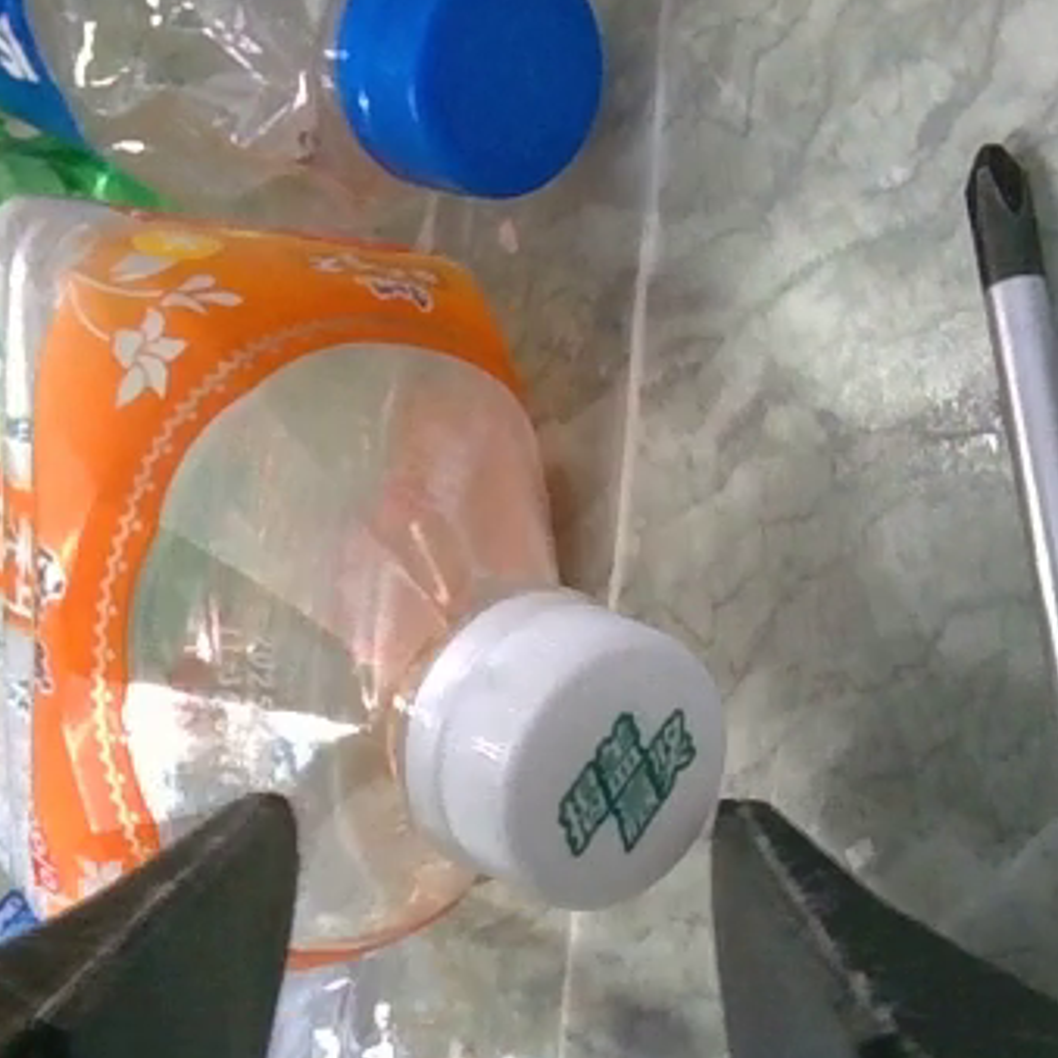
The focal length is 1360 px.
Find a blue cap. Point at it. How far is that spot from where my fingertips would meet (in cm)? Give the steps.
Where the fingertips would meet: pixel (506, 826), depth ≈ 14.9 cm
Blue cap: pixel (472, 51), depth ≈ 16.2 cm
Forward = object depth − fingertip depth = 16.2 − 14.9 = 1.3 cm
Right of the fingertips ≈ -0.5 cm
Down from the fingertips ≈ -9.1 cm
Straight-line distance = √(forward² + right² + down²) = √(1.3² + (-0.5)² + (-9.1)²) = 9.2 cm
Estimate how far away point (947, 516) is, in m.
0.139
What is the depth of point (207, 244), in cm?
16.3
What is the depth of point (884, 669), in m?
0.146
